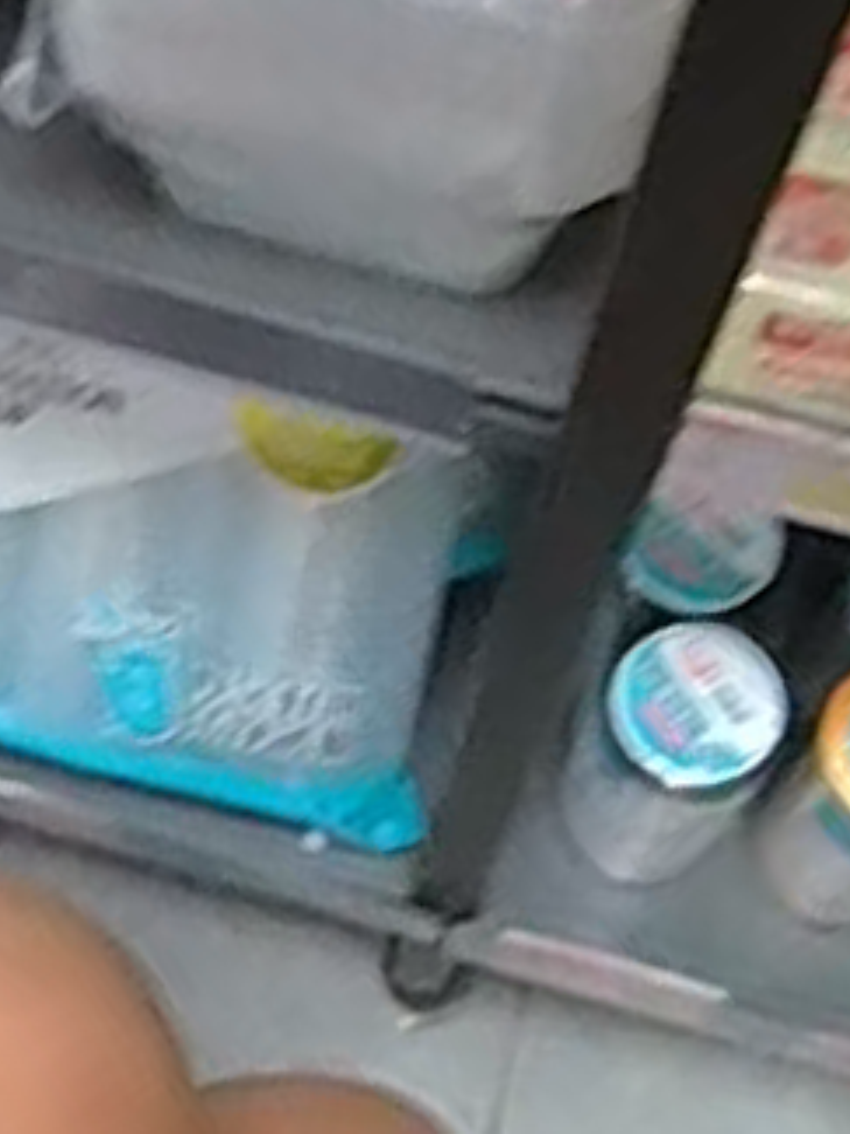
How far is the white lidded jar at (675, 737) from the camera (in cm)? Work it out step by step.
Opposite edges: (748, 634), (594, 867)
Real size ≈ 8.8 cm
Apparent size = √((748 − 594)² + (867 − 634)²) = 279 px
Focal length ≈ 2130 px
Distance = focal length × real size ÷ apparent size = 2130 × 8.8 ÷ 279 = 67.2 cm
